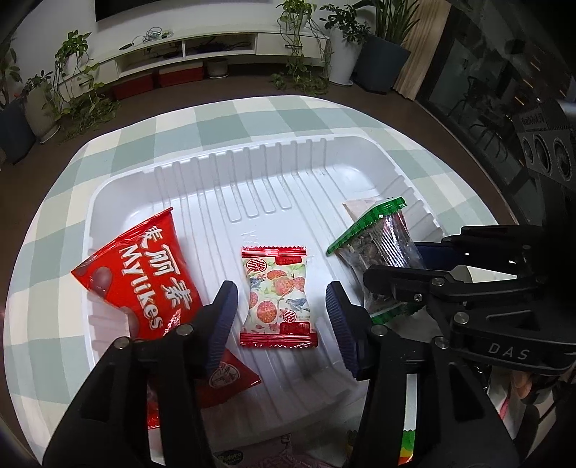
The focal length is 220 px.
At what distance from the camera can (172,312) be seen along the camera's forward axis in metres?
0.09

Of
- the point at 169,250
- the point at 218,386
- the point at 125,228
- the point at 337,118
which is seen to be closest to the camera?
the point at 218,386

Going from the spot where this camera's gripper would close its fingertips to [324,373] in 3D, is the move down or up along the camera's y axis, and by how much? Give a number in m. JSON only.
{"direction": "down", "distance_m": 0.055}

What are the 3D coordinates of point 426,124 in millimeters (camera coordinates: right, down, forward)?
(1299, -940, 1520)

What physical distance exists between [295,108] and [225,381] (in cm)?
30.7

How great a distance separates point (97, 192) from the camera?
0.13m

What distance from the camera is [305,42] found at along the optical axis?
1171 millimetres

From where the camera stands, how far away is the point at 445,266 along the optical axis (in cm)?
12.0

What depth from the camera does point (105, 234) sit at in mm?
130

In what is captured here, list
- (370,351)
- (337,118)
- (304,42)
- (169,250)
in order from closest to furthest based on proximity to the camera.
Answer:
(370,351) → (169,250) → (337,118) → (304,42)

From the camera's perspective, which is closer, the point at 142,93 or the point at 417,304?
the point at 417,304

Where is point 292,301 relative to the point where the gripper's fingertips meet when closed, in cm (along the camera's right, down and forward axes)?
(0.6, 1.0, 0.2)

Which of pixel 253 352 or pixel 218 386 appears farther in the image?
pixel 253 352

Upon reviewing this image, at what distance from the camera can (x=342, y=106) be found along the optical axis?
304mm

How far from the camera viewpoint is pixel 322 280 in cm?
15.0

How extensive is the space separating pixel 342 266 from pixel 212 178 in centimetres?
12.6

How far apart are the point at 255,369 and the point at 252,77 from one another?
71.97 inches

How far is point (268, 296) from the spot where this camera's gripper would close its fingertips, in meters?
0.01

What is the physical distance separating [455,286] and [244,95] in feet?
4.88

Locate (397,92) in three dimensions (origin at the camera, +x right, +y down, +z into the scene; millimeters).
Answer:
(1247, -1482, 1824)

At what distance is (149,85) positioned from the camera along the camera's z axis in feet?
3.86

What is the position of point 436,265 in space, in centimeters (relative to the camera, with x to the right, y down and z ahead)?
(10.6, 2.5, 12.5)

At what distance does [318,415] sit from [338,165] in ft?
0.70

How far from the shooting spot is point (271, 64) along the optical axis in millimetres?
1507

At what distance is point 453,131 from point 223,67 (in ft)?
7.33

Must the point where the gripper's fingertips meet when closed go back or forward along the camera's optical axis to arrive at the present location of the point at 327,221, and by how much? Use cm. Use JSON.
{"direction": "forward", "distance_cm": 4.7}

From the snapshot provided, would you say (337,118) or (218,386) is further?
(337,118)
